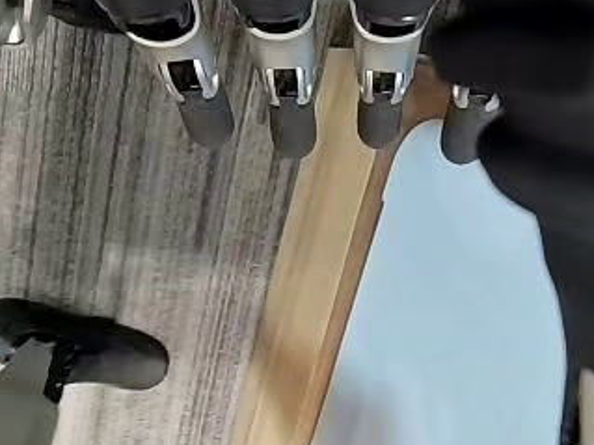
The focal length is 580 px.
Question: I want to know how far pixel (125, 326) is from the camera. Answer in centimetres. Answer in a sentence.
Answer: Relative to the camera, pixel (125, 326) sits at a depth of 62.3 centimetres.

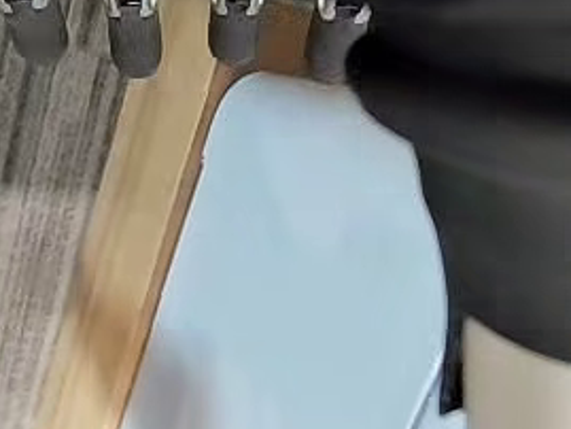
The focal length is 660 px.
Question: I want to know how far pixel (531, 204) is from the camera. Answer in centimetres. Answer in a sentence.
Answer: Relative to the camera, pixel (531, 204) sits at a depth of 6.6 centimetres.

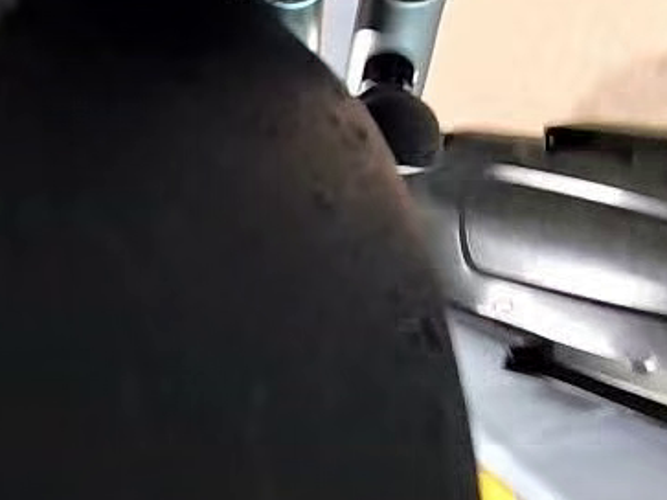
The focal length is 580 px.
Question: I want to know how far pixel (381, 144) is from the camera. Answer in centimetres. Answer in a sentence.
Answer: Relative to the camera, pixel (381, 144) sits at a depth of 8.2 centimetres.

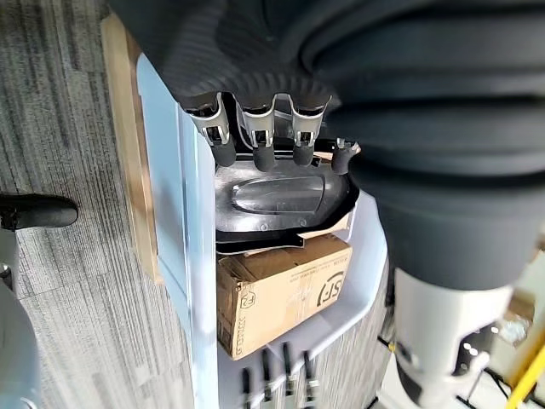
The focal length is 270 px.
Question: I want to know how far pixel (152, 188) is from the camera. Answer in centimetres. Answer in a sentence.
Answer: Relative to the camera, pixel (152, 188) sits at a depth of 45.0 centimetres.

